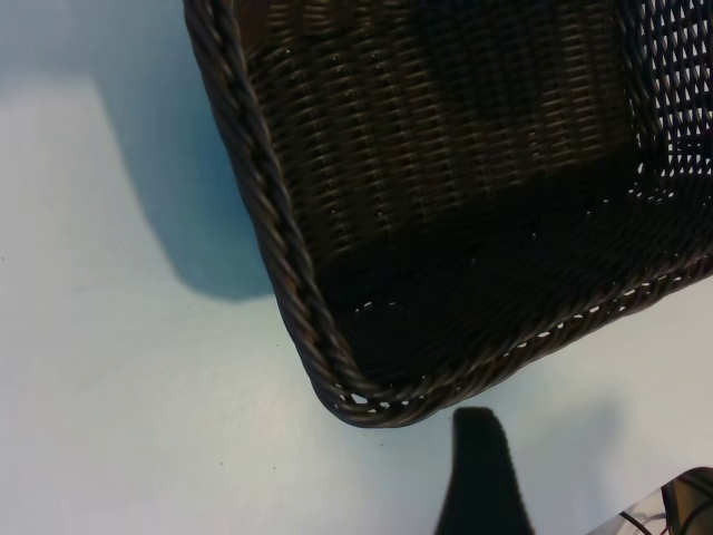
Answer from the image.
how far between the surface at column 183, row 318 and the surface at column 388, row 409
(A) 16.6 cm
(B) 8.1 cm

B

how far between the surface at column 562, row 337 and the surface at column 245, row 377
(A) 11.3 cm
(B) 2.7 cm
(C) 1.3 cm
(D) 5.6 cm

A

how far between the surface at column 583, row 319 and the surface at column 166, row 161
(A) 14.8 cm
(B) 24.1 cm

A

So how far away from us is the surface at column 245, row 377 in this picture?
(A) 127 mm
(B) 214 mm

B

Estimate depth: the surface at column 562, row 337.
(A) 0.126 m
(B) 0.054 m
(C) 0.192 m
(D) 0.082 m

C

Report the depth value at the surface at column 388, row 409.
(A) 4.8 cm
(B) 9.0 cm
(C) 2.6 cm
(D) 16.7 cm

D

